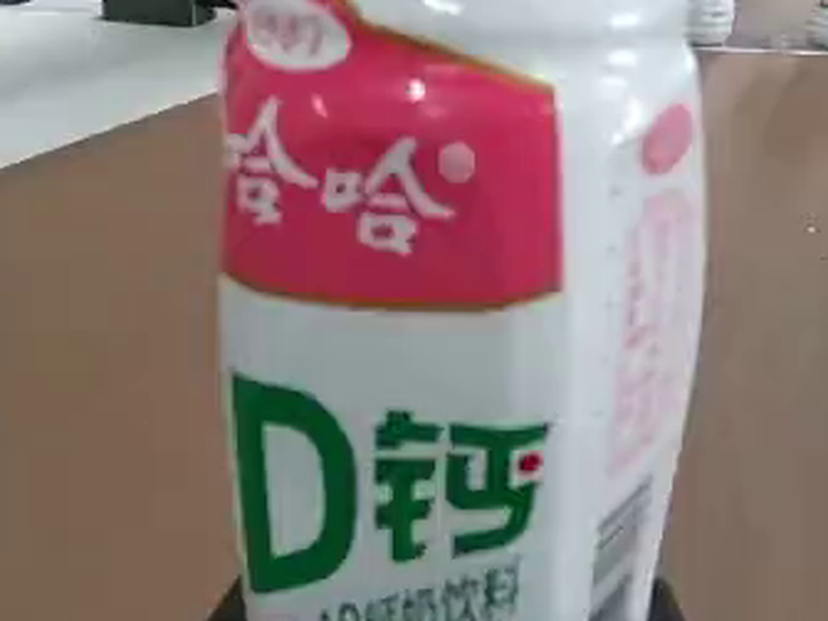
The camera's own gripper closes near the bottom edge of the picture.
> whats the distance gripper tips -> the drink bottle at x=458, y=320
9.0cm
